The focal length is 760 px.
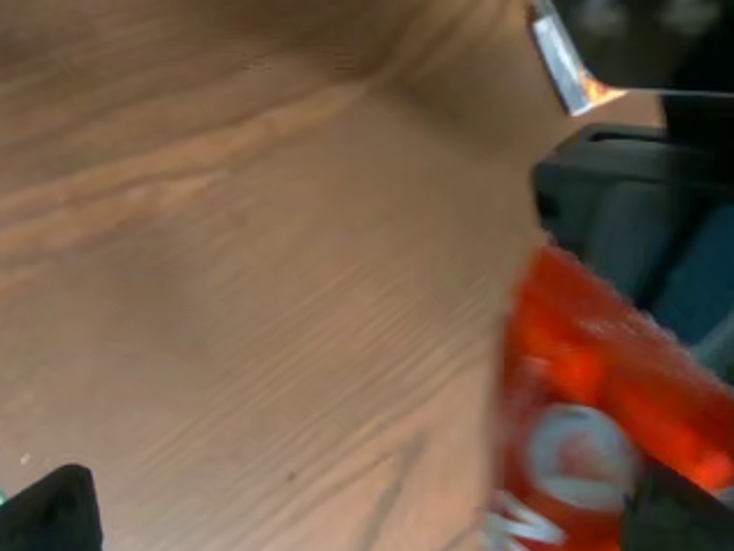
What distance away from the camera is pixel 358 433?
0.411 m

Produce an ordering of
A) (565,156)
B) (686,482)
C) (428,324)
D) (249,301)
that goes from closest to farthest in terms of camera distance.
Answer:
(686,482) < (565,156) < (249,301) < (428,324)

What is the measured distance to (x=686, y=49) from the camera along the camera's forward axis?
14.0cm

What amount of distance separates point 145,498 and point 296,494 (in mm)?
77

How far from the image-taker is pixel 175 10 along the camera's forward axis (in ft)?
1.280

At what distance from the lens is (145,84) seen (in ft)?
1.229

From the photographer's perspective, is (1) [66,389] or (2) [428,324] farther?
(2) [428,324]

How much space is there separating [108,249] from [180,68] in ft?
0.342

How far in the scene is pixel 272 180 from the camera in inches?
16.02

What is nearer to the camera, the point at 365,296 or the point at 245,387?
the point at 245,387

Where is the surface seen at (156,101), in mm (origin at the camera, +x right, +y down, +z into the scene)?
(-107, -88, 377)

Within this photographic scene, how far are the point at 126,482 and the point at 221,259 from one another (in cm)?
11.4

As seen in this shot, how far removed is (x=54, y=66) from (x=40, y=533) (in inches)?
12.59

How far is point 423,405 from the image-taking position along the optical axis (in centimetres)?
43.7

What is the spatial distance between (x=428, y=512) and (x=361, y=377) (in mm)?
85

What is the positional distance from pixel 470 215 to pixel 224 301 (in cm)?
17.9

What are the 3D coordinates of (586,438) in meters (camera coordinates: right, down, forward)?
(0.032, 0.023, 0.110)

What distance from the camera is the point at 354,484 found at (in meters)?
0.404

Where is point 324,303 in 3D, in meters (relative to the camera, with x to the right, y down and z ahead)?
(-0.023, 0.015, 0.412)

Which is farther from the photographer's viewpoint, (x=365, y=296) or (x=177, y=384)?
(x=365, y=296)

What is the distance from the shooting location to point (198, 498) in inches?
14.06

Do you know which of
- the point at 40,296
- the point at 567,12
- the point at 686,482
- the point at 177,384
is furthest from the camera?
the point at 177,384

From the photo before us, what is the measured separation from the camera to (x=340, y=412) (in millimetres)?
406
